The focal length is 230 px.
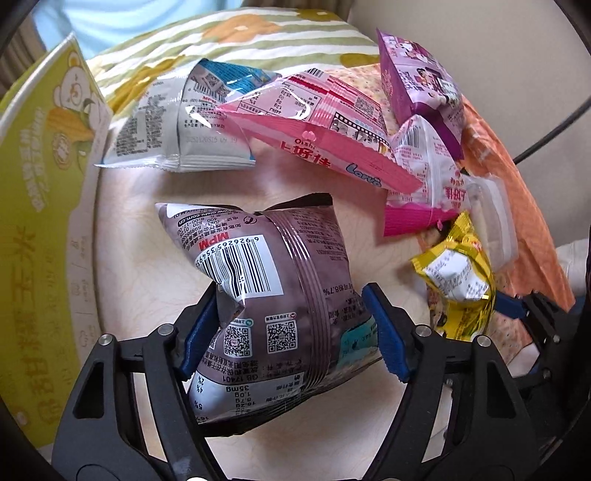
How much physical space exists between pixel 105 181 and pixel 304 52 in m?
0.66

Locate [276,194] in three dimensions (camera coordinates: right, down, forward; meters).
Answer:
(-0.014, -0.026, 0.174)

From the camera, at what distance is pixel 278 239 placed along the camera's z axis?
0.09 m

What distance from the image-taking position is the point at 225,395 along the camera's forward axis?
0.07m

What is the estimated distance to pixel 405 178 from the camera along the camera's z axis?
0.14 meters

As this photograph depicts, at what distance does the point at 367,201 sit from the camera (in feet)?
0.59

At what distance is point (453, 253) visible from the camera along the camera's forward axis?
0.418 ft

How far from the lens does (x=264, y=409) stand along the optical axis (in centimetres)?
7.7

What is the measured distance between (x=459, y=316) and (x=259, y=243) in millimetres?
145

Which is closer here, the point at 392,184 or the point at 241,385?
the point at 241,385

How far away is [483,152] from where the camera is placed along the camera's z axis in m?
0.19

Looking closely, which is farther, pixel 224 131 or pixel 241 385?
pixel 224 131

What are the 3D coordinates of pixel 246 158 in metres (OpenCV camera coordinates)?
(-0.029, -0.042, 0.132)

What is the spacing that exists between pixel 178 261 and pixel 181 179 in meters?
0.07

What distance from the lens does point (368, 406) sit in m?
0.12

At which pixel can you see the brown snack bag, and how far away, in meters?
(273, 292), 0.082 meters

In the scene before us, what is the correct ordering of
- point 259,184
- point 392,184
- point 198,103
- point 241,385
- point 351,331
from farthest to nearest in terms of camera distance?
point 259,184 → point 392,184 → point 198,103 → point 351,331 → point 241,385

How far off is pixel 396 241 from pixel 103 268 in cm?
24.3
